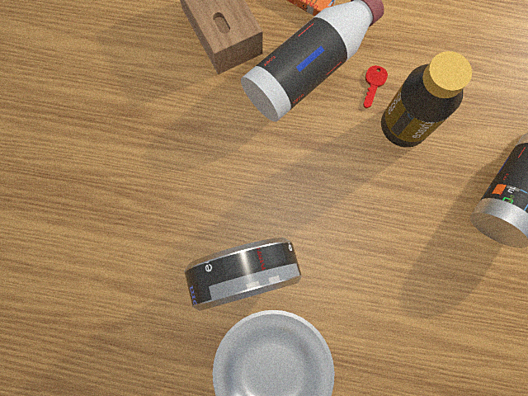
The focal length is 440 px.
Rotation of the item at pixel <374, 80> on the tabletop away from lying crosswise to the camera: 70 degrees
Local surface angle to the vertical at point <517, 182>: 55 degrees
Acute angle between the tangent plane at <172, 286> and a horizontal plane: 0 degrees
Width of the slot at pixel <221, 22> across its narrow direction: 1.0 centimetres
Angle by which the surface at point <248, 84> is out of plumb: 1 degree
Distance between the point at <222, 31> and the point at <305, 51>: 8.0 centimetres
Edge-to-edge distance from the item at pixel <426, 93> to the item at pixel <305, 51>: 5.4 centimetres
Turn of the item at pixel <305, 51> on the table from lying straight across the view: 43 degrees
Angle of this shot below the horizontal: 78 degrees
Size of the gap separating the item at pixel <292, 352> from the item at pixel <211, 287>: 1.3 centimetres
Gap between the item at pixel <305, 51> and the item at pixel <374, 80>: 2.1 centimetres
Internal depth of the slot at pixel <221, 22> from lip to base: 0.7 centimetres
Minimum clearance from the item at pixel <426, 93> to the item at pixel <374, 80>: 1.3 centimetres
